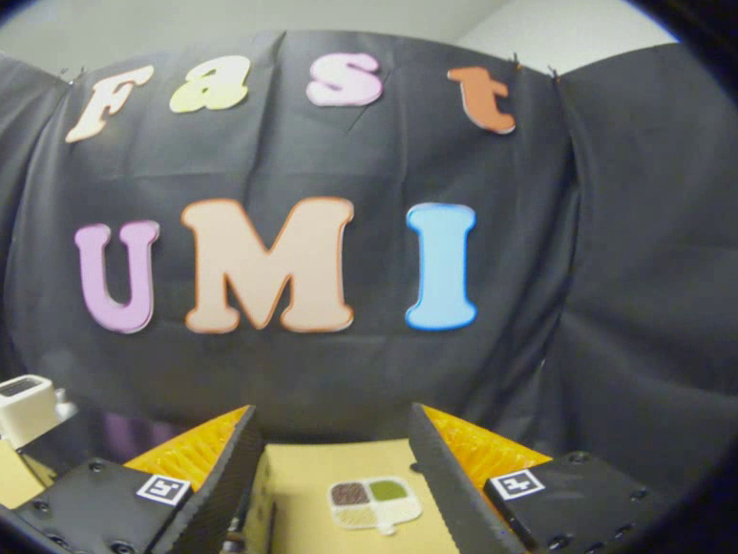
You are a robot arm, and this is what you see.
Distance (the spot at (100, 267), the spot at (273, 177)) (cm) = 52.8
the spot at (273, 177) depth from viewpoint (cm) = 65.3
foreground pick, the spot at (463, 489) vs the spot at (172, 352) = spot at (463, 489)
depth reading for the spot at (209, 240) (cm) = 62.5
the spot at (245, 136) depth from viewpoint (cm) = 64.0
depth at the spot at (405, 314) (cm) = 69.8
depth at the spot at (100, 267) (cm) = 58.5
